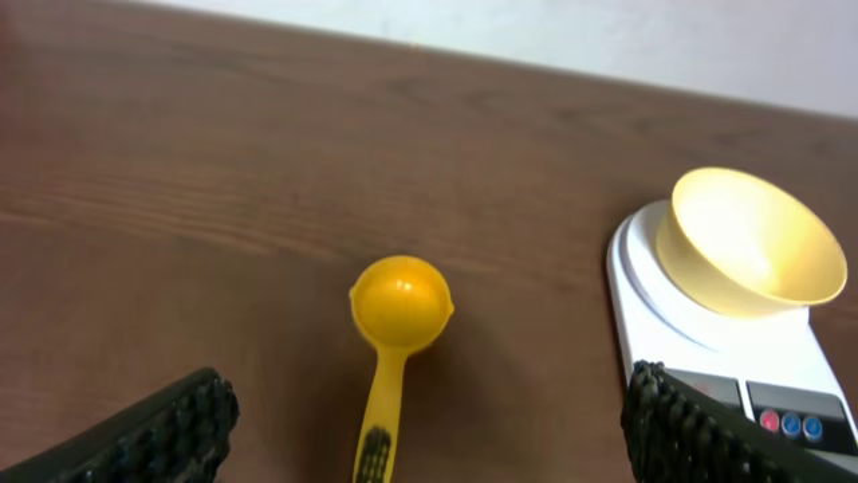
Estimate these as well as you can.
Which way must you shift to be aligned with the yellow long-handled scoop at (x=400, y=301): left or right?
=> Hmm, left.
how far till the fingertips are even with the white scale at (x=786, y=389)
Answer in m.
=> Roughly 0.148 m ahead of the tips.
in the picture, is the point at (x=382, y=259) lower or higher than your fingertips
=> In the picture, the point at (x=382, y=259) appears higher than the fingertips.
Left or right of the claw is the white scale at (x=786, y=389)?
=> Right, judging by the image.
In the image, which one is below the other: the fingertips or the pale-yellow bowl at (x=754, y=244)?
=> In the image, the fingertips are below the pale-yellow bowl at (x=754, y=244).
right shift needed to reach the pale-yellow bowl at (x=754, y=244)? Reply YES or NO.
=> YES
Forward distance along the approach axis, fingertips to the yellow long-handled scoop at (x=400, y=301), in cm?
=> The yellow long-handled scoop at (x=400, y=301): 17.3 cm.
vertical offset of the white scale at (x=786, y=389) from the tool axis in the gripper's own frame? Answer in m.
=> Move the gripper 0.146 m down.
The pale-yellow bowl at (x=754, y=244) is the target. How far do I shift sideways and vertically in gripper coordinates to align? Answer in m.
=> Go 0.254 m right and 0.079 m down.
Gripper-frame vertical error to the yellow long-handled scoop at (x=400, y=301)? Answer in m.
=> The gripper should go 0.091 m down.
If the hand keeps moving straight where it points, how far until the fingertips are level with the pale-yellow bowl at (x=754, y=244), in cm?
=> Roughly 23.5 cm ahead of the tips.
